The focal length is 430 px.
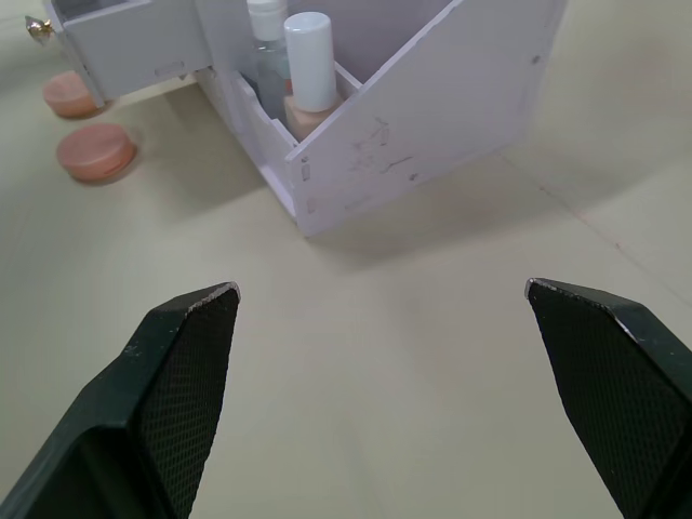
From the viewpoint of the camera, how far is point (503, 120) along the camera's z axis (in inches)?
11.82

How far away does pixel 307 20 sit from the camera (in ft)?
0.68

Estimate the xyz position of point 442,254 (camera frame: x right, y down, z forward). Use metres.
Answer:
(0.058, -0.001, 0.264)

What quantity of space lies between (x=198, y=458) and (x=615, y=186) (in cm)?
31.2

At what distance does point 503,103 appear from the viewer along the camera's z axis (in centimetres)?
28.6

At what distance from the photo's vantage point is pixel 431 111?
256 millimetres

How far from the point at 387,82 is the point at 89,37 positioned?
0.571 feet

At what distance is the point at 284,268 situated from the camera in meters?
0.26

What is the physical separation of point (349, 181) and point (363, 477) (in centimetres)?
16.3

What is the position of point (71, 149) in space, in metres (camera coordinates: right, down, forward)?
(-0.213, -0.082, 0.323)

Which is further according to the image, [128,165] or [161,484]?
[128,165]

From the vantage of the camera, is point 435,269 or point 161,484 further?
point 435,269

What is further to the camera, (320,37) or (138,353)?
(320,37)

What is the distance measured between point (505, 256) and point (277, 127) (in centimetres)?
15.7

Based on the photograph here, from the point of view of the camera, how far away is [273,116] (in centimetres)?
28.3

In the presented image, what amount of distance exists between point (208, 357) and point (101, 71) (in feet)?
0.83

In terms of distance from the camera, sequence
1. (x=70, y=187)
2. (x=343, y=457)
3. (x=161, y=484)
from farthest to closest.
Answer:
1. (x=70, y=187)
2. (x=343, y=457)
3. (x=161, y=484)

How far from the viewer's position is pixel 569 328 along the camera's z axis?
3.29 inches

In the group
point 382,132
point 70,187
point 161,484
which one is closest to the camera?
point 161,484

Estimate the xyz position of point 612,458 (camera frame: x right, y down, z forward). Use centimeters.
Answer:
(4.5, 3.4, 7.1)

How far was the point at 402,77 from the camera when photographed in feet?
0.74

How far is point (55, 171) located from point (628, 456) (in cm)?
39.4

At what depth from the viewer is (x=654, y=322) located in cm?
6.9
